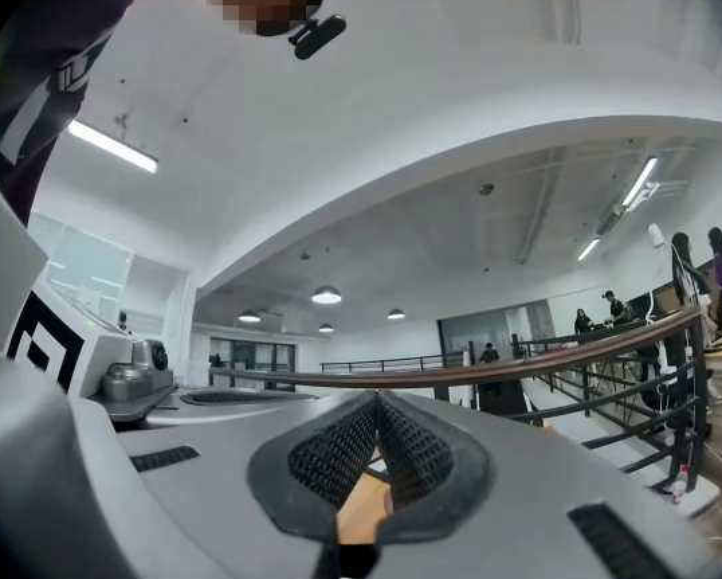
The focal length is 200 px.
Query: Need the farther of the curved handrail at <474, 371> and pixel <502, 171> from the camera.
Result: Pixel <502, 171> is the more distant one.
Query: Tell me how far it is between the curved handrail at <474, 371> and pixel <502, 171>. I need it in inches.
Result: It's about 136.7in.
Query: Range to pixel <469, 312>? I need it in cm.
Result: Its depth is about 617.8cm.
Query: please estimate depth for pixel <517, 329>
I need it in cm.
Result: Around 569.3cm.
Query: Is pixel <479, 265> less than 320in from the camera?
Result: yes
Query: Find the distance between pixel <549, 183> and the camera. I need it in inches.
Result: Pixel <549, 183> sits about 103.7in away.
